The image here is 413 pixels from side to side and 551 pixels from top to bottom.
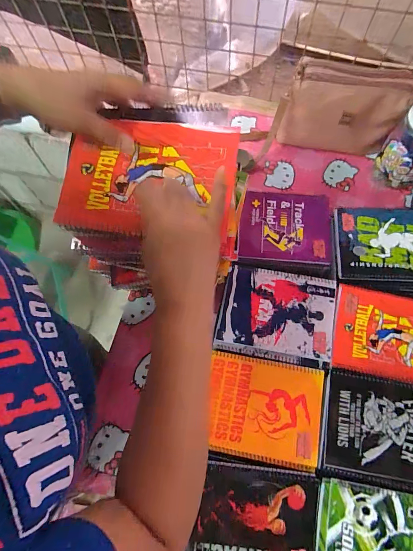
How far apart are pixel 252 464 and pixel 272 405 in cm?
9.5

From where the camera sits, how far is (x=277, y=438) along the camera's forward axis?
18.16 inches

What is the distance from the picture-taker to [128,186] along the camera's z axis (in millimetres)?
366

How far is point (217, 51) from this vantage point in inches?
29.26

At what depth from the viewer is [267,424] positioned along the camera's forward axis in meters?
0.470

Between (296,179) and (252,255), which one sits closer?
(252,255)

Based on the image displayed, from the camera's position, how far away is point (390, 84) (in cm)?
58.5

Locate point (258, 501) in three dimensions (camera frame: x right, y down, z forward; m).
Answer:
(0.080, 0.345, 0.430)

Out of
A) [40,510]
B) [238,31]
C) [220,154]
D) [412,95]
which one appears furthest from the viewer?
[238,31]

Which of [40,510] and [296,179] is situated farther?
[296,179]

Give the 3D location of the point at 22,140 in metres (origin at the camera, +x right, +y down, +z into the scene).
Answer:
(-0.621, -0.453, 1.081)

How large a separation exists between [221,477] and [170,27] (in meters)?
0.913

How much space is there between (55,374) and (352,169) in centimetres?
73.2

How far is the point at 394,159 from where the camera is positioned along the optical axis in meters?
0.632

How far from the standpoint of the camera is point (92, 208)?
1.179 feet

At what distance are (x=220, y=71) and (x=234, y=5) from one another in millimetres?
142

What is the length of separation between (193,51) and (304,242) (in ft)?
1.783

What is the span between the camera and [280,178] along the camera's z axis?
2.332ft

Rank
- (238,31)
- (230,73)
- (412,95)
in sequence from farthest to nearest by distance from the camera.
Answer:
(230,73) > (238,31) > (412,95)

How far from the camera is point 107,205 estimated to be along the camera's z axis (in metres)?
0.360

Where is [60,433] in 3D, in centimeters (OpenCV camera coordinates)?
(-11.5, 12.6, 23.2)

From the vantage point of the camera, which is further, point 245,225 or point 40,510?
point 245,225

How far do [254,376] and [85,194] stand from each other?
0.373 metres
